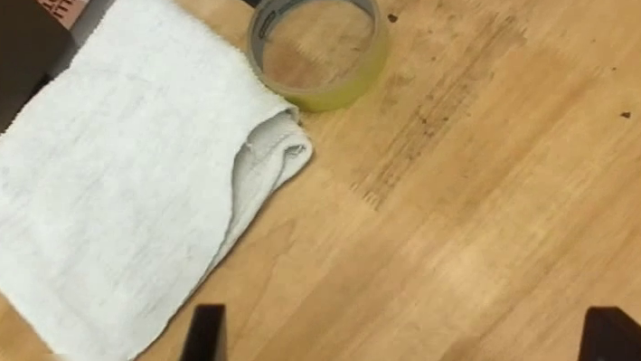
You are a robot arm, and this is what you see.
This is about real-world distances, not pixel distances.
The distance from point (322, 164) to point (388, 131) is 4.3 centimeters.
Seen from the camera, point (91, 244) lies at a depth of 40.5 centimeters.
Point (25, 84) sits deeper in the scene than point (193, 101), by 78.7 centimeters.
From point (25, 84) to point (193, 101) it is 92.1 centimeters.
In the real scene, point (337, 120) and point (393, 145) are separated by 3.9 centimeters, point to point.
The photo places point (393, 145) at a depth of 39.2 centimeters.
